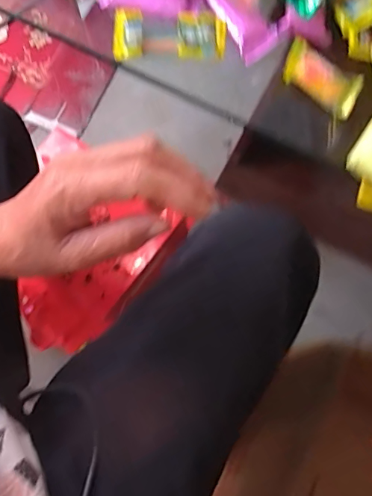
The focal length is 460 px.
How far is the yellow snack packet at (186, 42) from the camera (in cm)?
41.6
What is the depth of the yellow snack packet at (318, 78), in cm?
40.0
